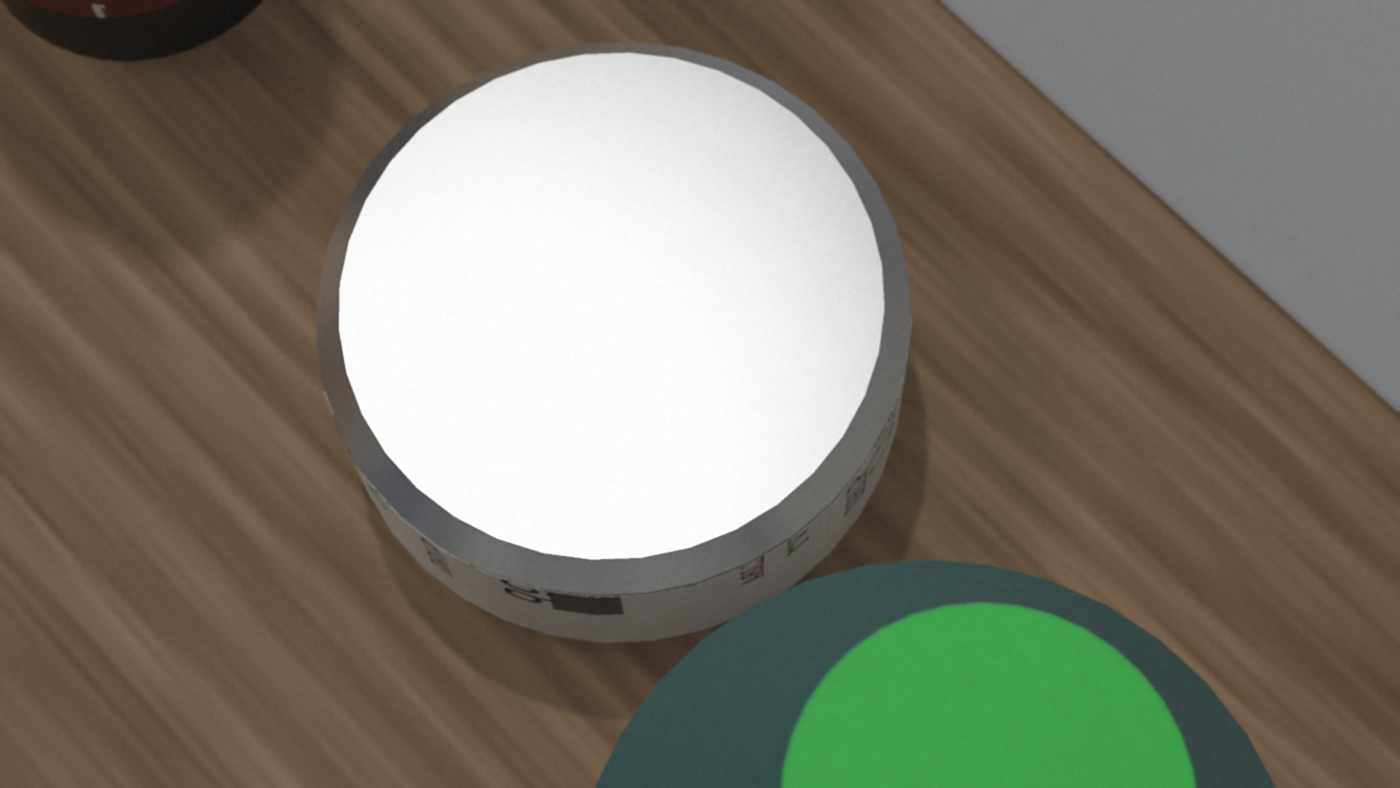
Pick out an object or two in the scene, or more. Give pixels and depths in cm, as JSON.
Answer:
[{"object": "can", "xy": [616, 339], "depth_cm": 35.1}]

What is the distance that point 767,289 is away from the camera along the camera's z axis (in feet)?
1.158

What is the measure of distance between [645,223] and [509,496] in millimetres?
45

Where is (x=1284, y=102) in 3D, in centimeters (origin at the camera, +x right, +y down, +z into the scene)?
(29.9, -14.9, 128.2)

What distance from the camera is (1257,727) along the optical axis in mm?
366

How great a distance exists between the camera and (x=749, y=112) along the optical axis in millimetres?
362

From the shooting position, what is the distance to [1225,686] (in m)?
0.368

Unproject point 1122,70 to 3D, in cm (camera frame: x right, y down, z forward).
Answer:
(21.8, -16.7, 129.0)

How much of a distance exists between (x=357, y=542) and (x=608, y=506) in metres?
0.054

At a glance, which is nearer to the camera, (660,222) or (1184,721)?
(1184,721)

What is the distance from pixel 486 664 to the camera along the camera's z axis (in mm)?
371

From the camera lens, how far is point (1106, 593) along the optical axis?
37.3 centimetres

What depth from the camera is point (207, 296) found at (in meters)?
0.393

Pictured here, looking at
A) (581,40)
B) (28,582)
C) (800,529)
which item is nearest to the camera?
(800,529)

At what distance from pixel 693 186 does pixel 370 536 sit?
0.242ft

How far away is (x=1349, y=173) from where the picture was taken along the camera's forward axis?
1.267 meters

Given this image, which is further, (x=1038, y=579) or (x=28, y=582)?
(x=28, y=582)

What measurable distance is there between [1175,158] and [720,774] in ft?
3.589
